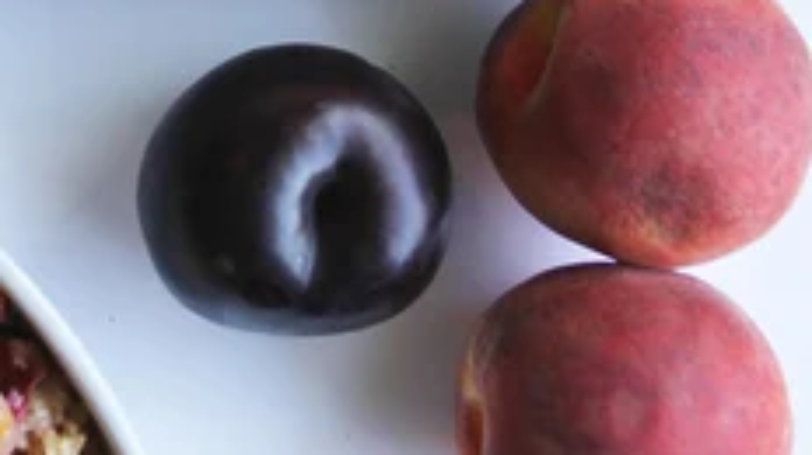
I'm checking: the dark purple plum at x=295, y=194 further than 970 mm from the camera?

nope

Determine whether the red peach at x=621, y=425 is located at a distance greater than 280 mm from the camera.

yep

Is the surface at x=281, y=15 more than 400 mm from where the picture was taken?

yep

